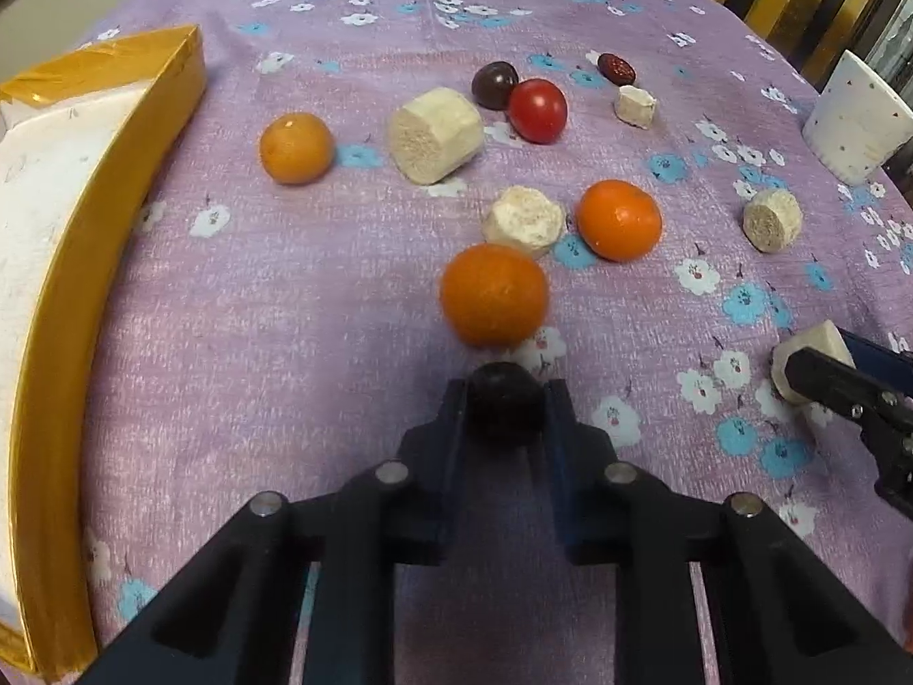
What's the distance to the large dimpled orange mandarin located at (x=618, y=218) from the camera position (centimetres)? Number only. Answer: 15.4
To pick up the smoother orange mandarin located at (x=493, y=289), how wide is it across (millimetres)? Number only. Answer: 33
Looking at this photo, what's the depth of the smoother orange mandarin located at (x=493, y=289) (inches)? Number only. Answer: 4.7
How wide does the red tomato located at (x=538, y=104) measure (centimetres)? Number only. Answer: 2.9
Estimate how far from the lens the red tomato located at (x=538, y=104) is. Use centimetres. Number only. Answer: 18.5
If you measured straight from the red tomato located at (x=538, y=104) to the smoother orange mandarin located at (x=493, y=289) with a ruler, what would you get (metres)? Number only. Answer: 0.110
